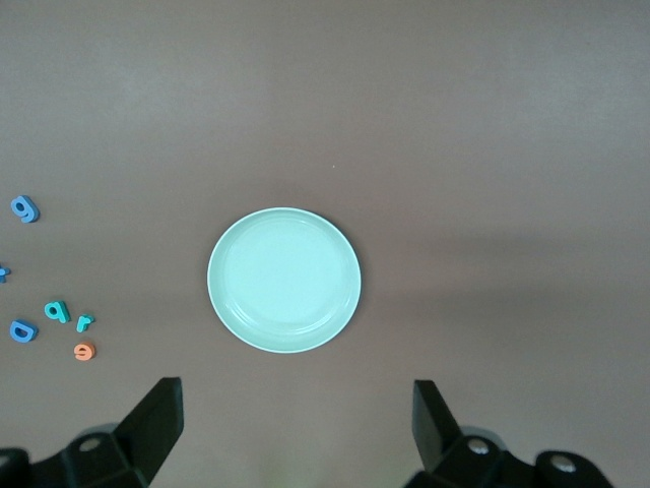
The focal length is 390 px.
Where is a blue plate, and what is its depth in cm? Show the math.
Location: (282, 268)
Endpoints: (207, 280), (360, 280)
Apparent size = 360 - 207 = 153 px
Physical size ≈ 19.9 cm
Distance from the camera = focal length · physical size / apparent size = 390 · 19.9 / 153 = 50.7 cm
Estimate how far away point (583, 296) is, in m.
0.529
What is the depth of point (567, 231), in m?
0.509
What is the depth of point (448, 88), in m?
0.471
